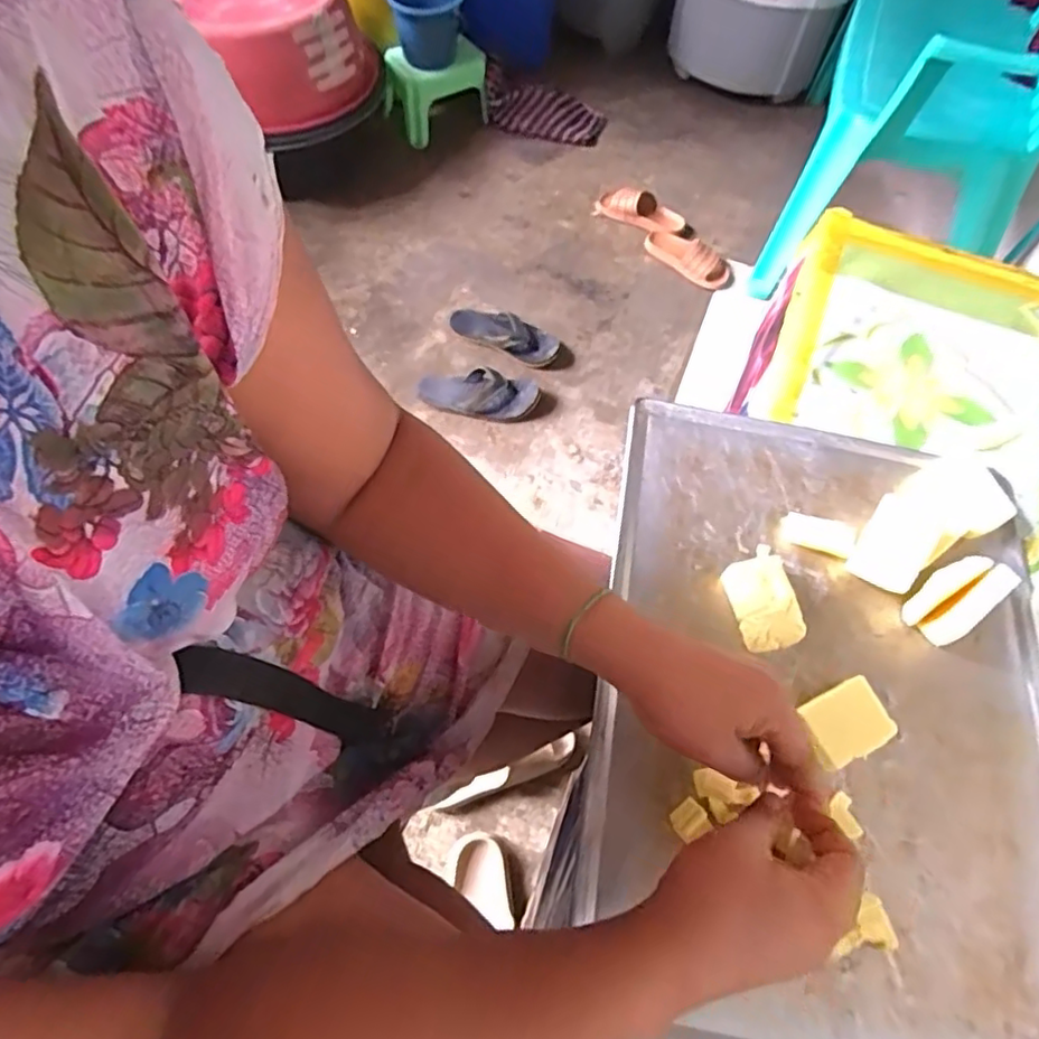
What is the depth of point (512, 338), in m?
1.645
